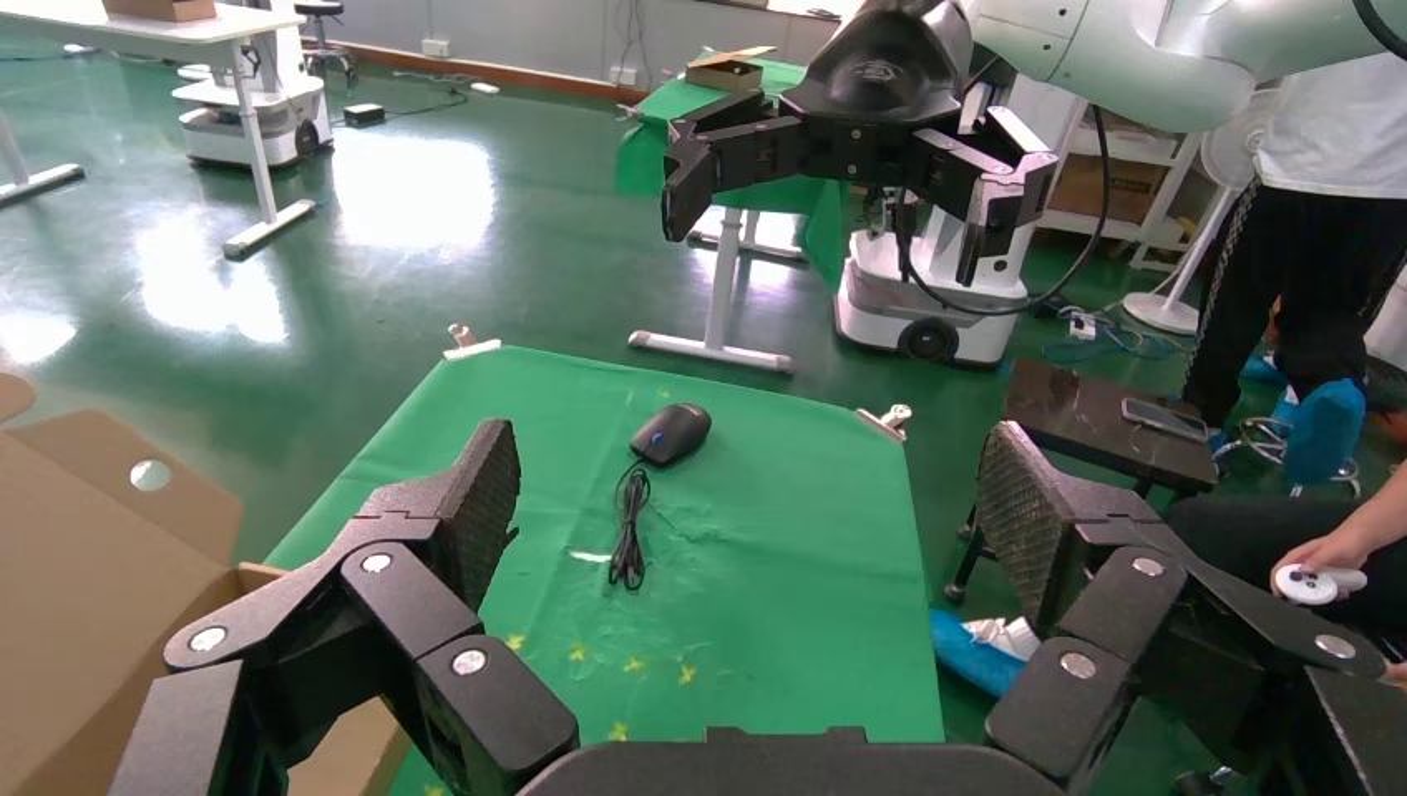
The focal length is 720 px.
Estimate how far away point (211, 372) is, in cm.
182.8
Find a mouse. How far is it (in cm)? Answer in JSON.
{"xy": [671, 435], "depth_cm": 76.6}
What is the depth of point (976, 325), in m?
2.198
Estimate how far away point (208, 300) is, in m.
2.109
